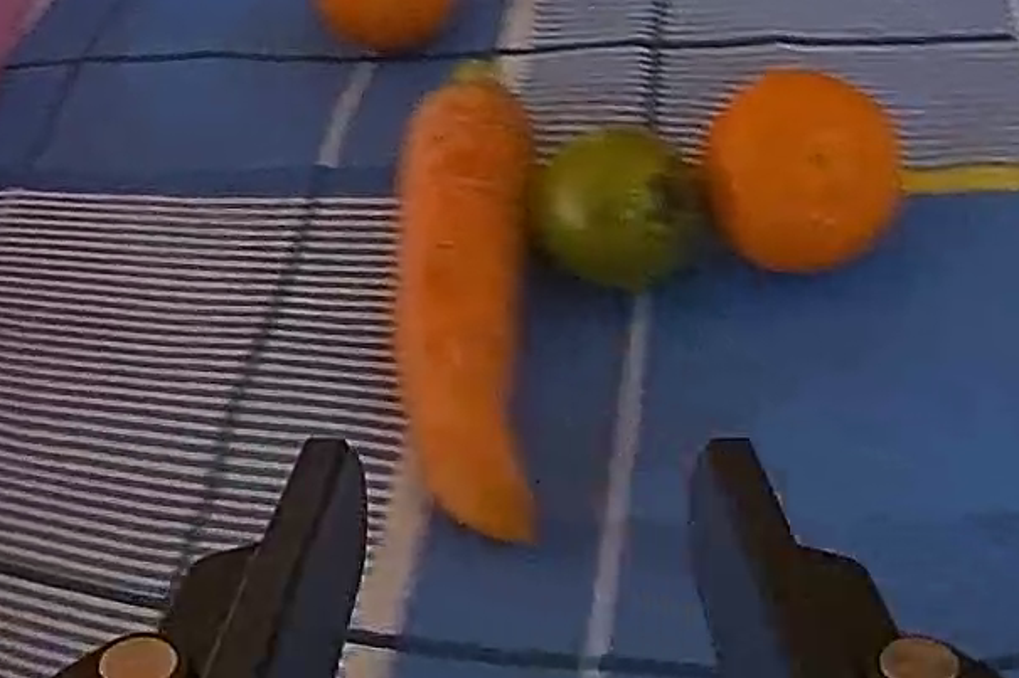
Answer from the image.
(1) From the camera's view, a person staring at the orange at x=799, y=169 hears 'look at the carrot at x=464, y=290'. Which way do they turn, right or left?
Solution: left
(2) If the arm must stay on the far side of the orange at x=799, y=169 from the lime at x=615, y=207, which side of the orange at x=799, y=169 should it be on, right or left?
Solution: right
